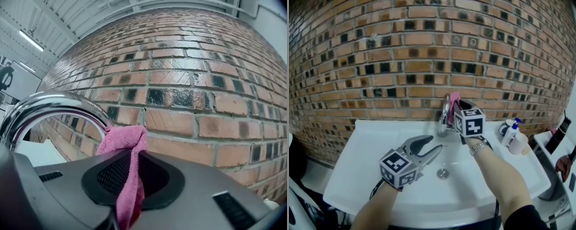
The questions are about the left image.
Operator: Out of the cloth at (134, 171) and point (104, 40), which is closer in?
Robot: The cloth at (134, 171).
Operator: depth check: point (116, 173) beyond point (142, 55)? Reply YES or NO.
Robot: NO.
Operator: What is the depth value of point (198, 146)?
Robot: About 151 millimetres.
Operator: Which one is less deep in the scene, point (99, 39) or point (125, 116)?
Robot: Point (125, 116).
